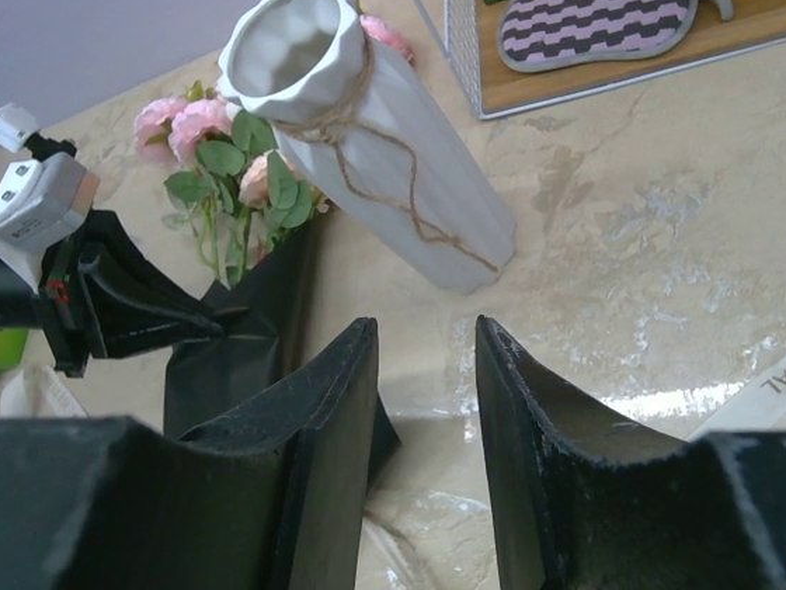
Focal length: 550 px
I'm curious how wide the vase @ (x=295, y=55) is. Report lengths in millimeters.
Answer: 73 mm
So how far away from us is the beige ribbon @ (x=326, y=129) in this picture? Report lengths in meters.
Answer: 0.245 m
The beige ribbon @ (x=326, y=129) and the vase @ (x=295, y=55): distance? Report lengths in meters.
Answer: 0.054 m
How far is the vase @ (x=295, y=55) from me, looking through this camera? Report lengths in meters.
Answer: 0.271 m
